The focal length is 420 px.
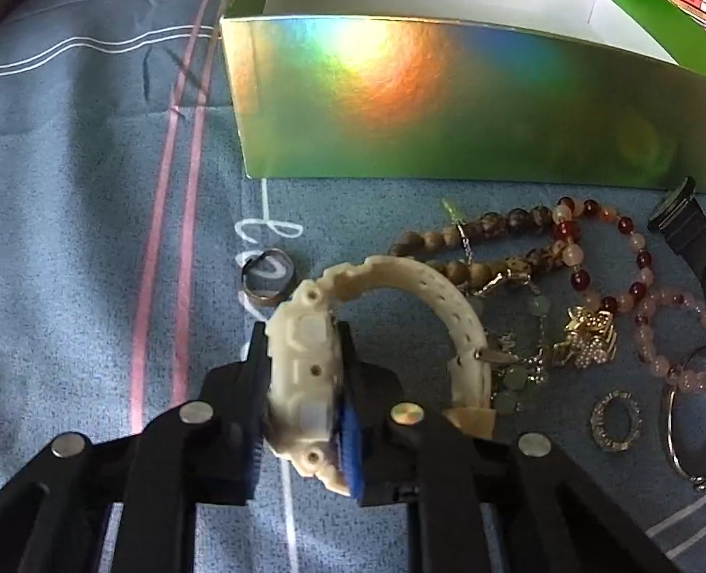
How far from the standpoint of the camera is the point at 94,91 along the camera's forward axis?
0.639 feet

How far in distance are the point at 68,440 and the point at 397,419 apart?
65 mm

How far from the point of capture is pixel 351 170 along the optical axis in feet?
0.538

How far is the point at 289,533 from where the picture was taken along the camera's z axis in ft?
0.345

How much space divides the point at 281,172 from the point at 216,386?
10.2cm

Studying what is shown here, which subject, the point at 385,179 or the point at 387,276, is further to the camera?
the point at 385,179

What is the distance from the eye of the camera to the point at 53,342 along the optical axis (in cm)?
12.5

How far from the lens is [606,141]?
0.150 metres

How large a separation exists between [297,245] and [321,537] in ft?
0.331

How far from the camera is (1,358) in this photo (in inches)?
4.63

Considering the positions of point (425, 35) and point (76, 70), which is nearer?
point (425, 35)

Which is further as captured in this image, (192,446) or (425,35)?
(425,35)

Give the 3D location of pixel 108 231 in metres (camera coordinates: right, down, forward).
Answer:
(-0.099, -0.020, 0.149)

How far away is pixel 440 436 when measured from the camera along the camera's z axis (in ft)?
0.253

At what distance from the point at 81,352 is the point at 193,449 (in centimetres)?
8.3

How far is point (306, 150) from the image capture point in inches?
6.04

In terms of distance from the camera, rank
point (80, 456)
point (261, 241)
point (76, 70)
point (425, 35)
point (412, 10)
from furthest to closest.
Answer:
point (412, 10) → point (76, 70) → point (261, 241) → point (425, 35) → point (80, 456)

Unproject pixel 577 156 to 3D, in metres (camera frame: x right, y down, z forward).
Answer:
(0.100, -0.052, 0.158)

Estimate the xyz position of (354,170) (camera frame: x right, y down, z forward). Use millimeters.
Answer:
(1, -46, 164)

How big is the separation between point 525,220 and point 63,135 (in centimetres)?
22.6

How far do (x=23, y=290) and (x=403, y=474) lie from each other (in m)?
0.157

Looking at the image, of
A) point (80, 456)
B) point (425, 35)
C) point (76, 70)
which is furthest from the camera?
point (76, 70)

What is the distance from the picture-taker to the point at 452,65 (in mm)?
120
